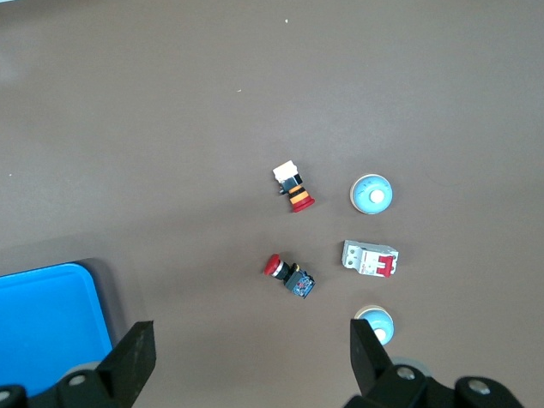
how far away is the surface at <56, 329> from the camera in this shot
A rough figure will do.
Roughly 57 cm

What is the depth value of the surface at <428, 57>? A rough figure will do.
Roughly 51 cm

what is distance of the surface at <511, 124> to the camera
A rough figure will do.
Roughly 51 cm

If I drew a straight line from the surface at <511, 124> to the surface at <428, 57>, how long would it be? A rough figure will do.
Roughly 17 cm

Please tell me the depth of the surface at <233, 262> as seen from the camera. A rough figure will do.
Roughly 55 cm

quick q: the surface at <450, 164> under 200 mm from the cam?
No

